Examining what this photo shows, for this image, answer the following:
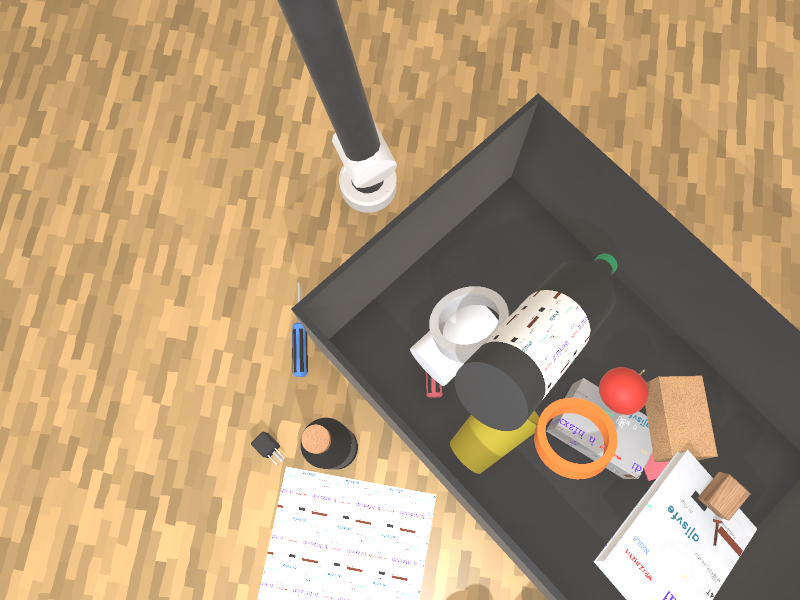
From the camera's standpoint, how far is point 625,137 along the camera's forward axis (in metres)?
1.067

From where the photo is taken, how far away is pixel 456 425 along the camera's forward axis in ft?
3.137

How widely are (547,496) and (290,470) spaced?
35.3 centimetres

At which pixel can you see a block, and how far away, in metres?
(724, 495), 0.772 metres

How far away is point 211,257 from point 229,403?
220mm

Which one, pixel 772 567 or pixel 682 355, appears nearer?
pixel 772 567

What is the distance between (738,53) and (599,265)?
518 mm

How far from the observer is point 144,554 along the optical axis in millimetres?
920

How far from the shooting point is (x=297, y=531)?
0.925 metres

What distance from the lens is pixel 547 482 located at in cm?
93.6

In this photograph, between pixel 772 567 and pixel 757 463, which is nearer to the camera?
pixel 772 567

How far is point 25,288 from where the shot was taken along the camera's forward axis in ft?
3.323

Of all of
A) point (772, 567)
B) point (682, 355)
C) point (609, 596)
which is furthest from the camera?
point (682, 355)

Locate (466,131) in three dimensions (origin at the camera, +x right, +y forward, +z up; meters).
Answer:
(0.104, 1.071, 0.263)

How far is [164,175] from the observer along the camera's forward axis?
1056 mm

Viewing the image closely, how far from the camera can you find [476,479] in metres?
0.938

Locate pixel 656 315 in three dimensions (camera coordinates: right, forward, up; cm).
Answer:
(37.2, 99.3, -2.2)

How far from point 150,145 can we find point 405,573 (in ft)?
2.428
